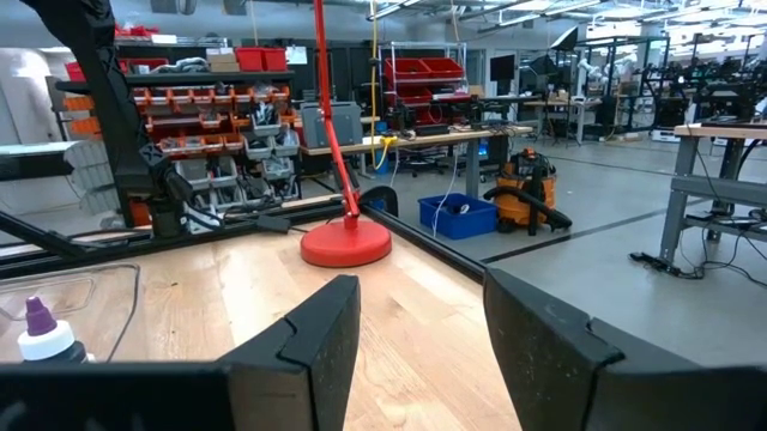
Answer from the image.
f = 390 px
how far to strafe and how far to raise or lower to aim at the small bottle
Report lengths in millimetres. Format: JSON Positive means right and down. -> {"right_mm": -240, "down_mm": 116}
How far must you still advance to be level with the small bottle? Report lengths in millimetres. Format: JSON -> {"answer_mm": 116}
